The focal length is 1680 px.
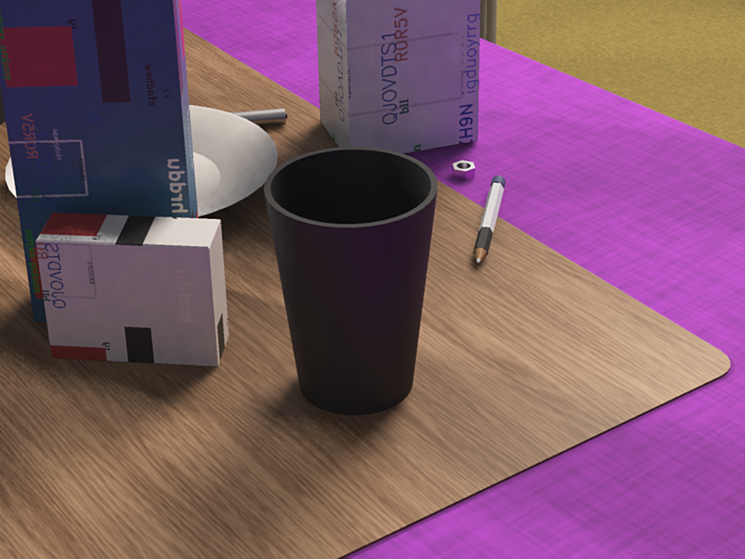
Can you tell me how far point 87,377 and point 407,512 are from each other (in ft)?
0.640

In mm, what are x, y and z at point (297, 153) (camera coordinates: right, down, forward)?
(-48, -80, 1066)

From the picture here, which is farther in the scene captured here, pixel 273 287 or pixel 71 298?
pixel 273 287

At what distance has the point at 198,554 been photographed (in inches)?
28.86

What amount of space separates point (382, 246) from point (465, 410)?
10.7 cm

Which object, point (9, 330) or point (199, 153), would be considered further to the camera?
point (199, 153)

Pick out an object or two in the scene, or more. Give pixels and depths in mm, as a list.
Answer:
- pencil (489, 217): 972 mm
- box (134, 288): 839 mm

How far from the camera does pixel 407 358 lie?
2.675 feet

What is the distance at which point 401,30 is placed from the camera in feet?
3.345

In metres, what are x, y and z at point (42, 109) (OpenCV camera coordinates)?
(-0.164, -0.084, 0.834)

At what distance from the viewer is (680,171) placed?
1.039 metres

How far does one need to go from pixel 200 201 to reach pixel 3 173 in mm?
138

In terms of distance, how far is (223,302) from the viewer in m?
0.865

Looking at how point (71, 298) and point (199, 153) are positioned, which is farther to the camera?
point (199, 153)

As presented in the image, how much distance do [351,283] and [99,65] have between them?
0.561 feet

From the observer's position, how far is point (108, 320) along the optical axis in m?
0.851

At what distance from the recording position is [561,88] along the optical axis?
3.765 ft

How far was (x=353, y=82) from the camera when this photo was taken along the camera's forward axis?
3.367ft
